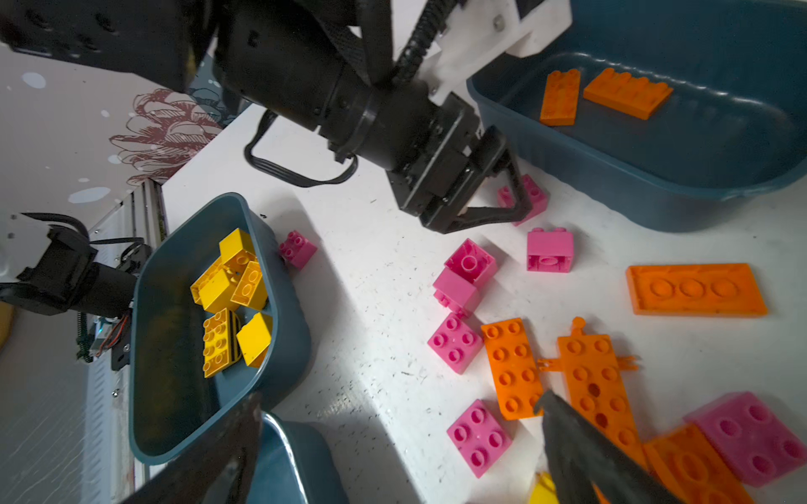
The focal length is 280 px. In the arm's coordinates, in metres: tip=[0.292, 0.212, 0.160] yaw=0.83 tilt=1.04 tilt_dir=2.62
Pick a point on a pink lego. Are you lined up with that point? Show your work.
Pink lego: pixel (477, 434)
Going straight down, the gripper lands at: (464, 418)
Offset right in the picture ≈ 0.008 m
Offset up in the picture ≈ -0.009 m
Picture right, in the arm's axes = (cos(yaw), sin(yaw)) = (cos(0.83), sin(0.83)) = (0.675, 0.738)
Picture up, in the arm's axes = (-sin(yaw), cos(yaw)) = (-0.738, 0.675)
Move = offset right × picture right + offset up × picture up = 0.008 × (0.675, 0.738) + (-0.009) × (-0.738, 0.675) = (0.012, 0.000) m
Goal = tip + move = (0.292, 0.212) + (0.012, 0.000) = (0.304, 0.212) m
Length of the move = √(0.012² + 0.000²) = 0.012 m
Lined up (within 0.02 m)? 0.012 < 0.02, so yes
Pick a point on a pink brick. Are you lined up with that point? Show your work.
Pink brick: pixel (455, 342)
Going straight down, the gripper lands at: (464, 418)
Offset right in the picture ≈ -0.001 m
Offset up in the picture ≈ 0.048 m
Picture right, in the arm's axes = (cos(yaw), sin(yaw)) = (cos(0.83), sin(0.83)) = (0.675, 0.738)
Picture up, in the arm's axes = (-sin(yaw), cos(yaw)) = (-0.738, 0.675)
Move = offset right × picture right + offset up × picture up = -0.001 × (0.675, 0.738) + 0.048 × (-0.738, 0.675) = (-0.036, 0.032) m
Goal = tip + move = (0.292, 0.212) + (-0.036, 0.032) = (0.256, 0.244) m
Length of the move = √((-0.036)² + 0.032²) = 0.048 m
Lined up (within 0.02 m)? 0.048 ≥ 0.02, so no
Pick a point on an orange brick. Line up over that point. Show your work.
Orange brick: pixel (699, 289)
Going straight down, the gripper lands at: (464, 418)
Offset right in the picture ≈ 0.162 m
Offset up in the picture ≈ 0.066 m
Picture right, in the arm's axes = (cos(yaw), sin(yaw)) = (cos(0.83), sin(0.83)) = (0.675, 0.738)
Picture up, in the arm's axes = (-sin(yaw), cos(yaw)) = (-0.738, 0.675)
Move = offset right × picture right + offset up × picture up = 0.162 × (0.675, 0.738) + 0.066 × (-0.738, 0.675) = (0.061, 0.164) m
Goal = tip + move = (0.292, 0.212) + (0.061, 0.164) = (0.353, 0.376) m
Length of the move = √(0.061² + 0.164²) = 0.175 m
Lined up to begin with (within 0.02 m)? 0.175 ≥ 0.02, so no
